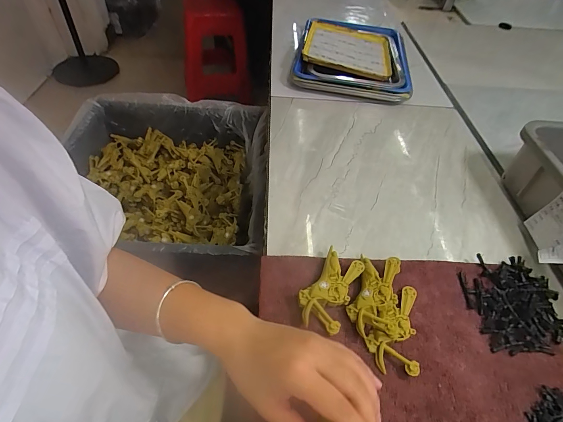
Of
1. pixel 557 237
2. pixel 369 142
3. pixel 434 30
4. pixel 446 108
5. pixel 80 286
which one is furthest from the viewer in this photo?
pixel 434 30

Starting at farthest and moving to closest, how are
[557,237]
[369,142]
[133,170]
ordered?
[133,170] → [369,142] → [557,237]

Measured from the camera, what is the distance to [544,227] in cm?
42.6

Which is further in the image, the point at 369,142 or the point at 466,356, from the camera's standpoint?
the point at 369,142

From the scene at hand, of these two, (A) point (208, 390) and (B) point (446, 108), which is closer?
(A) point (208, 390)

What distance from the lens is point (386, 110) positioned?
2.155 feet

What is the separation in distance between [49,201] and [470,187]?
556 mm

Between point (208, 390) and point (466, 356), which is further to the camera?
point (208, 390)

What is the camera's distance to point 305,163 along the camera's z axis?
1.761 feet

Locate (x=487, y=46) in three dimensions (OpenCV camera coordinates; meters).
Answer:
(0.607, -0.486, 0.941)

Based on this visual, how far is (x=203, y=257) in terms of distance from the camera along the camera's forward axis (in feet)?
1.730

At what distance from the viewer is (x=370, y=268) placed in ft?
1.245

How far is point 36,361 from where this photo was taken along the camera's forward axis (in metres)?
0.183

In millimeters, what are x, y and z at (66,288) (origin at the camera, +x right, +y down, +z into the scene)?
(-157, 57, 234)

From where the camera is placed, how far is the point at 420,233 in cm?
45.0

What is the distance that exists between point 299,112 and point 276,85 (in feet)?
0.290

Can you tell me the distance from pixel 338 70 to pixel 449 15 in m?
0.630

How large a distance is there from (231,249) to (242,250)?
0.72 inches

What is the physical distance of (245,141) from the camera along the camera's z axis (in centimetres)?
79.5

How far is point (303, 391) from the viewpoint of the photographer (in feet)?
0.717

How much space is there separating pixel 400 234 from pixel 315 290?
172 millimetres

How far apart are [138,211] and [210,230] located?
18.6 cm

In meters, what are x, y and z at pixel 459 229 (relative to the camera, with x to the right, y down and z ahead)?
(0.255, 0.027, 0.459)
